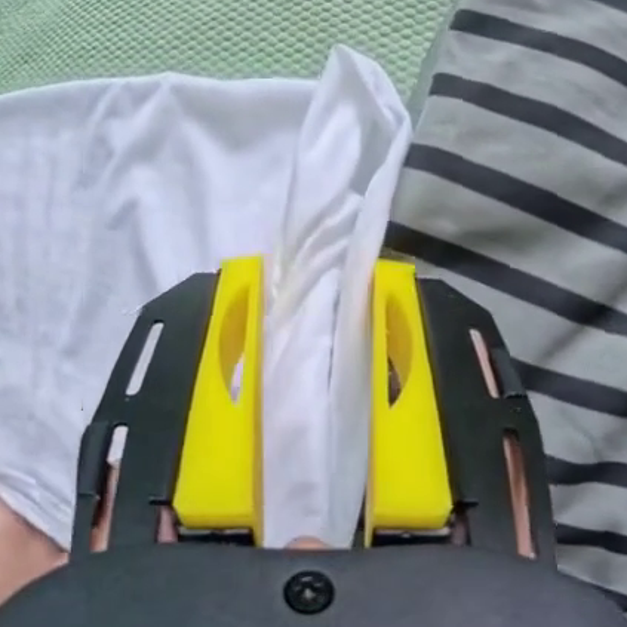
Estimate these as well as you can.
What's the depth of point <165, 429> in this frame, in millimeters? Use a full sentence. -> The camera is separated from point <165, 429> by 74 mm.
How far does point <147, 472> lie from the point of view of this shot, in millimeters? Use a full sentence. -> From the viewpoint of this photo, point <147, 472> is 67 mm away.
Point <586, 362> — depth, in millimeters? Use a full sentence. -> The estimated depth of point <586, 362> from the camera is 140 mm.
